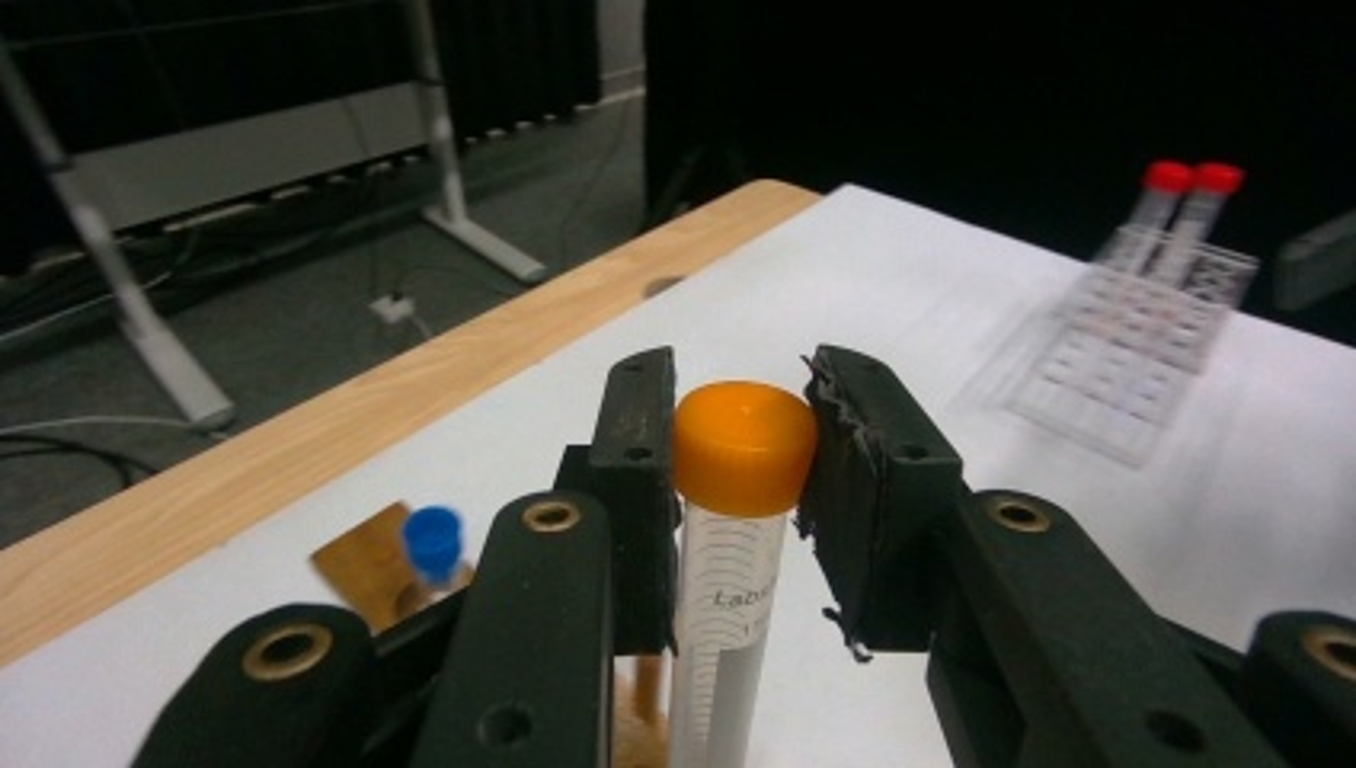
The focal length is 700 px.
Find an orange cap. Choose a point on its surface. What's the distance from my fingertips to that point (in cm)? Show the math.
Where the fingertips would meet: at (737, 431), depth ≈ 11.4 cm
Orange cap: at (743, 443), depth ≈ 8.4 cm
Forward = object depth - fingertip depth = 8.4 - 11.4 = -3.0 cm
Right of the fingertips ≈ -0.2 cm
Down from the fingertips ≈ 0.0 cm
Distance = √(forward² + right² + down²) = √((-3.0)² + (-0.2)² + 0.0²) = 3.0 cm
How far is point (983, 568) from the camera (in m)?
0.065
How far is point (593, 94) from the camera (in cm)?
268.7
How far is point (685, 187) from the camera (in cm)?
167.0
